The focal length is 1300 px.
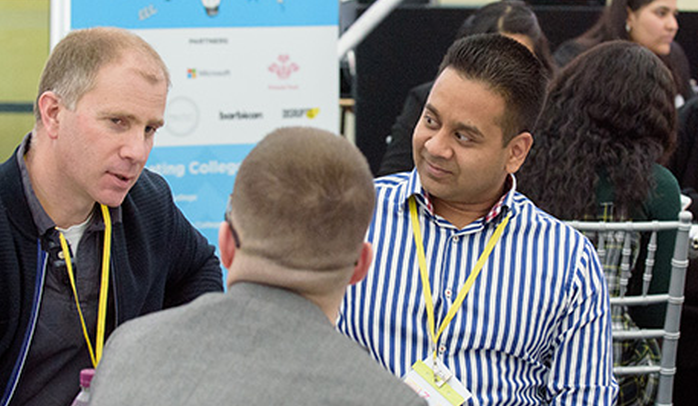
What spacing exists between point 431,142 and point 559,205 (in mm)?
854

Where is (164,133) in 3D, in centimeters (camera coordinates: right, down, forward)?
(-60, -23, 426)

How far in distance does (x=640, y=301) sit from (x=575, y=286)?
0.55 m

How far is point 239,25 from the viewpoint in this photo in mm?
4263

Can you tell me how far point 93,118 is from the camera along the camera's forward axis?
7.09ft

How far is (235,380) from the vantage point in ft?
4.11

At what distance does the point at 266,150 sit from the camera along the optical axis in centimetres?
137

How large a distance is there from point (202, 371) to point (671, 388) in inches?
69.0

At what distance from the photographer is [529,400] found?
2.30 meters

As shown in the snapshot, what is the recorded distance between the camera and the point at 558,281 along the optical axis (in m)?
2.27

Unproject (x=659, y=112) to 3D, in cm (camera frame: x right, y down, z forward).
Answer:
(76, -22, 311)

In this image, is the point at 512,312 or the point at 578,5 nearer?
the point at 512,312

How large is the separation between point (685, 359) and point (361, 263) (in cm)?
202

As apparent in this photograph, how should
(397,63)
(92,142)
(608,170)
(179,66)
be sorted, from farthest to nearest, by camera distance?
(397,63), (179,66), (608,170), (92,142)

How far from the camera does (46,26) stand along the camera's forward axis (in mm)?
5081

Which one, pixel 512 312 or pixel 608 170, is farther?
pixel 608 170

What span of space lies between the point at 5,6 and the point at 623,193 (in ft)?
9.51

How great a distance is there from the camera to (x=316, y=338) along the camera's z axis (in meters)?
1.29

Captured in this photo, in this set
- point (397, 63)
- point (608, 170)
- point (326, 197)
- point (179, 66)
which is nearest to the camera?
point (326, 197)

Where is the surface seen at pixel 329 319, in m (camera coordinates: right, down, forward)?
(-0.02, 0.12, 1.35)

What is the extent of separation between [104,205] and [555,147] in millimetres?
1304

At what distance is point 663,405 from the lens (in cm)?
277

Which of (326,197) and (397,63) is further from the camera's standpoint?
(397,63)
